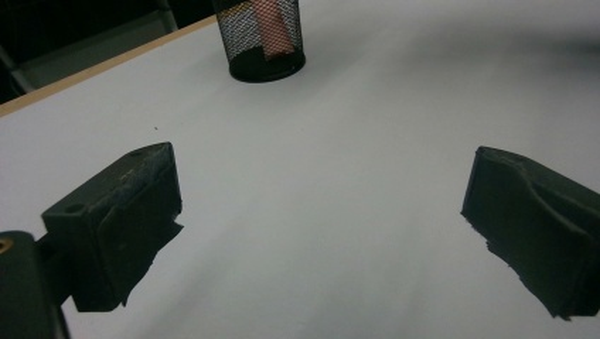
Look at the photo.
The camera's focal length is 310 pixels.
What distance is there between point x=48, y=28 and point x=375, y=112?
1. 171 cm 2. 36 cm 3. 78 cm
1. 171 cm
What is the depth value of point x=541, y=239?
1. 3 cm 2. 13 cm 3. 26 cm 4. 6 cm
4. 6 cm
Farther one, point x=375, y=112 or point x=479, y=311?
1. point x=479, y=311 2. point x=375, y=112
2. point x=375, y=112
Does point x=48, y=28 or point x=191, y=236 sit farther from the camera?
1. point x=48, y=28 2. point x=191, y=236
1. point x=48, y=28
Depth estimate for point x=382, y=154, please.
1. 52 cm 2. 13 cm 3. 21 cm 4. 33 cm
3. 21 cm
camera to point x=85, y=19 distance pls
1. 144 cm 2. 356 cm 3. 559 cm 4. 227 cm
1. 144 cm
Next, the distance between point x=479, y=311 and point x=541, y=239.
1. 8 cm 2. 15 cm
1. 8 cm
